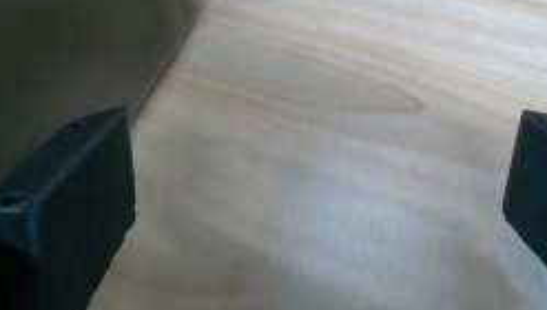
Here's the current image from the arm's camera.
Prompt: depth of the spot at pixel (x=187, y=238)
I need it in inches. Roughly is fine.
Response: 5 in

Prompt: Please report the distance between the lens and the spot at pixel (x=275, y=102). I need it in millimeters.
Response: 142 mm

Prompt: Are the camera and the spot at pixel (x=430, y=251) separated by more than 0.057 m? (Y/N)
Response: Y

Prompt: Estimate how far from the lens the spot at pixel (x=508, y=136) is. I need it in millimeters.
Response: 126 mm

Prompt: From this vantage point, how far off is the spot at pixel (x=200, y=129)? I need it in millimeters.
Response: 141 mm

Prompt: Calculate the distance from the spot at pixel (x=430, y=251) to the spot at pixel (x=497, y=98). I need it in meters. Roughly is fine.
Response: 0.05 m

